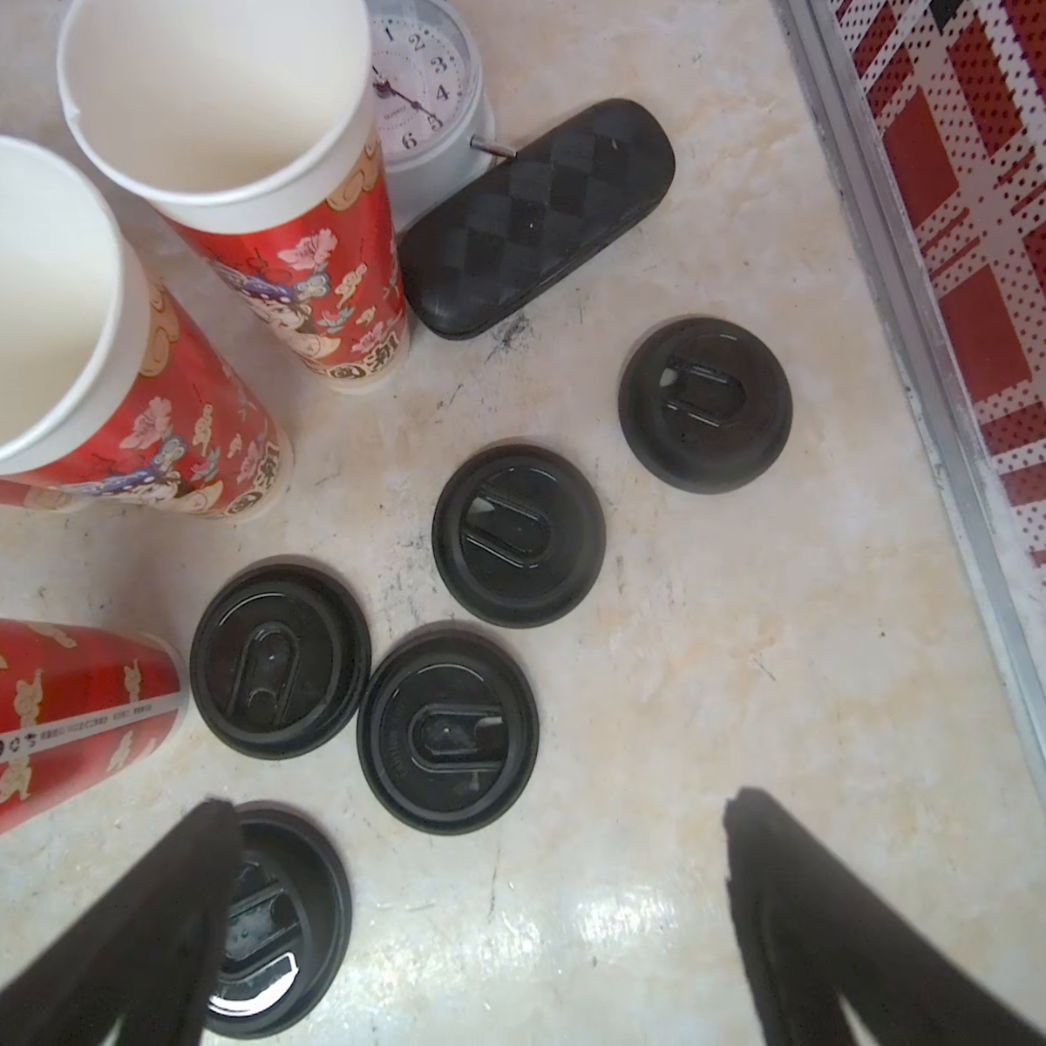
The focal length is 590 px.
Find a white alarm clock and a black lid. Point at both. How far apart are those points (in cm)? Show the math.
White alarm clock: at (426, 63), depth ~ 30.5 cm
Black lid: at (705, 386), depth ~ 30.2 cm
Gap in the image plane ~ 21.4 cm
Depth gap = 30.5 - 30.2 = 0.3 cm
Total distance = sqrt(gap in the image plane**2 + depth gap**2) = sqrt(21.4**2 + 0.3**2) = 21.4 cm
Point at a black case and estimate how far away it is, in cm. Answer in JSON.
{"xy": [548, 208], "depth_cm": 30.2}
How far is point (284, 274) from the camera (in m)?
0.20
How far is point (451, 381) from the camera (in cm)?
32.5
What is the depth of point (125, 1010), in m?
0.07
